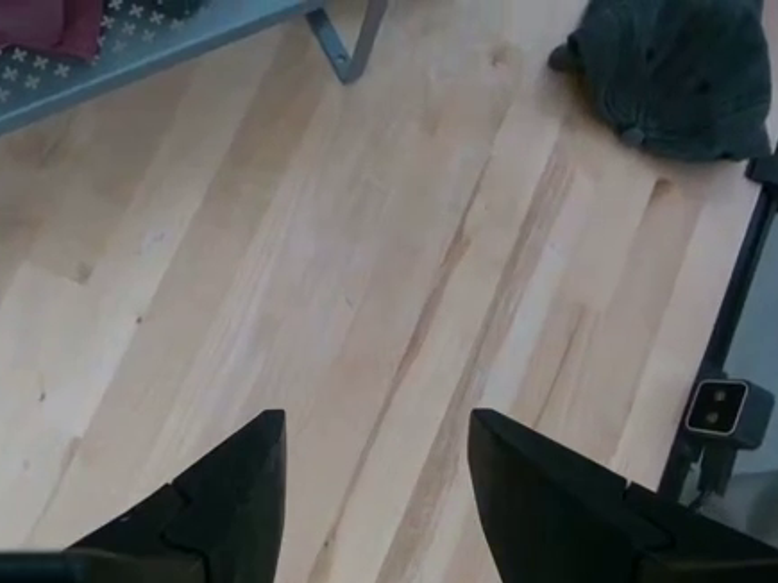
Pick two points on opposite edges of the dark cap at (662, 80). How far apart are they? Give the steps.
Actual span ≈ 14.4 cm
Edge pixels: (585, 80), (769, 80)
Span in pixels = 769 - 585 = 184 px
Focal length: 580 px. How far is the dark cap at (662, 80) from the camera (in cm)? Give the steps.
Distance = focal length * actual span / span in pixels = 580 * 14.4 / 184 = 45.4 cm
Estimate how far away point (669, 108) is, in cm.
47.5
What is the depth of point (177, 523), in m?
0.06
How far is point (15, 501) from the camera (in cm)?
40.0
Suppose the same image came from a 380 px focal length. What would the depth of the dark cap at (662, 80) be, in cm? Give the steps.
Distance = focal length * actual span / span in pixels = 380 * 14.4 / 184 = 29.7 cm
